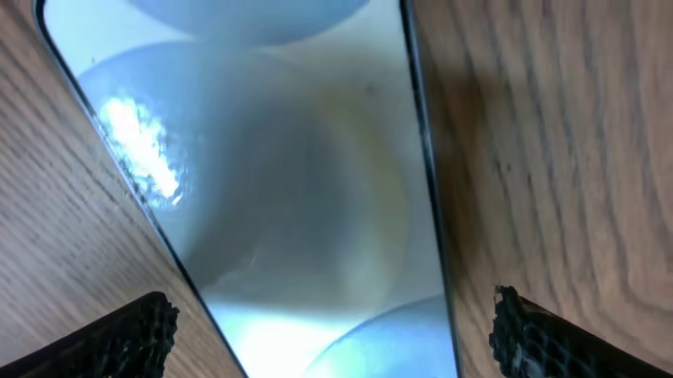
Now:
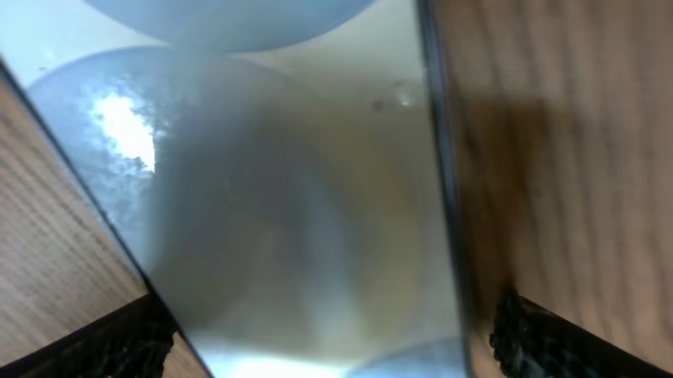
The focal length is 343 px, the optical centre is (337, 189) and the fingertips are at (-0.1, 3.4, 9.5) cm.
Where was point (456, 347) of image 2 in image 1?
[440, 306]
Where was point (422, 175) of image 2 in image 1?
[407, 150]
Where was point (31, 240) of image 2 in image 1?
[66, 214]
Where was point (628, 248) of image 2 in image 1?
[588, 217]
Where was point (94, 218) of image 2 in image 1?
[125, 195]
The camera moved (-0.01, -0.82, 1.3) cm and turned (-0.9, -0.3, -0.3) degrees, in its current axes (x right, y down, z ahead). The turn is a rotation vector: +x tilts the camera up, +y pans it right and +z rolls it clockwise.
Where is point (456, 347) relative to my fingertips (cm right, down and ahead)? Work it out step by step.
Match in image 1: (440, 306)
Lens distortion: small
Corrected for the turn = (440, 306) rotated by (0.9, 0.3, 0.3) degrees = (441, 301)
Parallax in y = 301 - 347 = -46 px
Pixels from centre = 301 - 189 = 112 px
Depth = (focal length × move down - pixels from centre × move ahead) / parallax = (343 × (-0.82) - 112 × 1.3) / (-46) = (-281.26 - 145.6) / (-46) = -426.86 / (-46) = 9.3 cm
Right of the camera = (x - centre x) × depth / focal length = (456 - 337) × 9.3 / 343 = 3.2 cm
Down from the camera = (y - centre y) × depth / focal length = (347 - 189) × 9.3 / 343 = 4.3 cm
Offset = (right, down, depth) - fingertips = (3.2, 4.3, 9.3) - (-0.1, 3.4, 9.5) = (3.3, 0.9, -0.2) cm
Would the fingertips close on that exact spot? maybe
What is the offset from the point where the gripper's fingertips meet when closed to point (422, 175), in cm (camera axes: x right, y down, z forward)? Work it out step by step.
Match in image 1: (407, 150)
Lens distortion: small
Corrected for the turn = (407, 150) rotated by (0.9, 0.3, 0.3) degrees = (409, 145)
Parallax in y = 145 - 175 = -30 px
Pixels from centre = 145 - 189 = -44 px
Depth = (focal length × move down - pixels from centre × move ahead) / parallax = (343 × (-0.82) - (-44) × 1.3) / (-30) = (-281.26 - (-57.2)) / (-30) = -224.06 / (-30) = 7.5 cm
Right of the camera = (x - centre x) × depth / focal length = (422 - 337) × 7.5 / 343 = 1.9 cm
Down from the camera = (y - centre y) × depth / focal length = (175 - 189) × 7.5 / 343 = -0.3 cm
Offset = (right, down, depth) - fingertips = (1.9, -0.3, 7.5) - (-0.1, 3.4, 9.5) = (2.0, -3.7, -2.0) cm
Would the fingertips close on that exact spot? no
